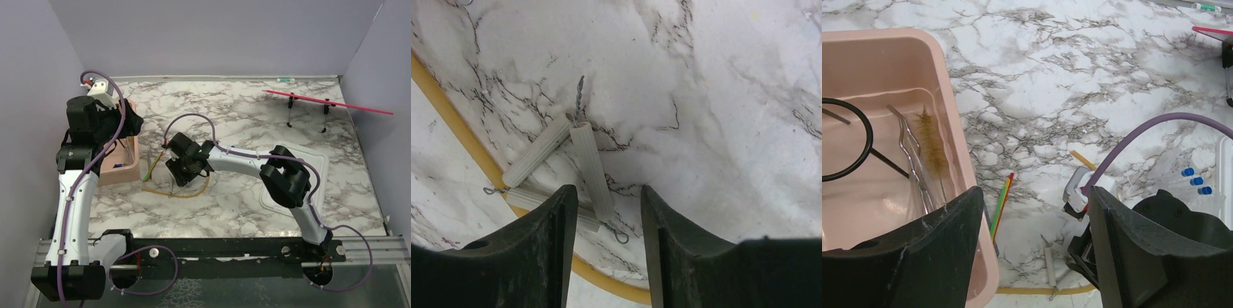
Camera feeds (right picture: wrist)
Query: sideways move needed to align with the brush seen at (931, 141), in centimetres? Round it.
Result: 15 cm left
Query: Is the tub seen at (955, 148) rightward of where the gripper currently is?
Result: nope
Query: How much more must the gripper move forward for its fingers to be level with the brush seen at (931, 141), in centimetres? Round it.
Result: 17 cm
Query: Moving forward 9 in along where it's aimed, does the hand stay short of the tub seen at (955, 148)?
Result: nope
